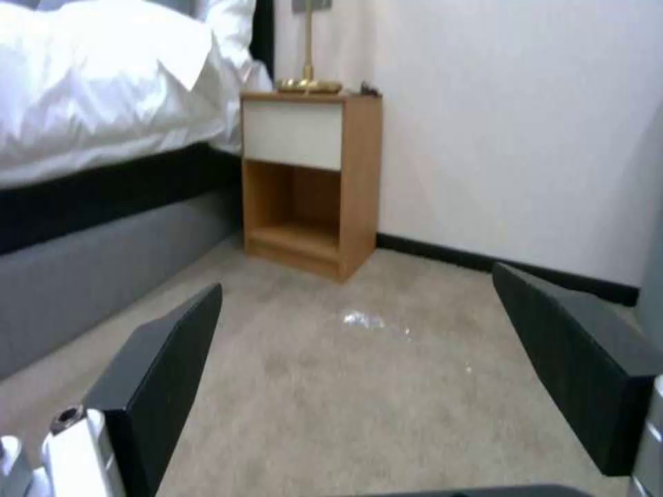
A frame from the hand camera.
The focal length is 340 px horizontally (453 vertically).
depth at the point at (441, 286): 1086 millimetres
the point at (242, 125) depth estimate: 1126 millimetres
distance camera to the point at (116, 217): 886 millimetres
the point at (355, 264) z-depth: 1165 millimetres
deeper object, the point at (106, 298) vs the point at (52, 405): the point at (106, 298)
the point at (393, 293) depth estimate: 1044 millimetres
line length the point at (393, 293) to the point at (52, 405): 830 millimetres
